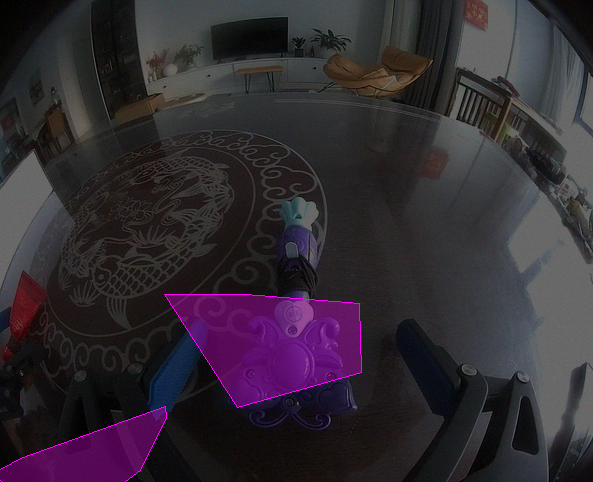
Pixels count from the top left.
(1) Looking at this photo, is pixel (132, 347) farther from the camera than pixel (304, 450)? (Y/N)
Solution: Y
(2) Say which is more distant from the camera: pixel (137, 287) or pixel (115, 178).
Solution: pixel (115, 178)
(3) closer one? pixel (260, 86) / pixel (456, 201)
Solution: pixel (456, 201)
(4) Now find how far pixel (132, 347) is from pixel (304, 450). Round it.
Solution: 0.12 meters
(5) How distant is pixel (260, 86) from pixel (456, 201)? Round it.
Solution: 2.69 meters
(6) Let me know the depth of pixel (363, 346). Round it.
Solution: 0.12 meters
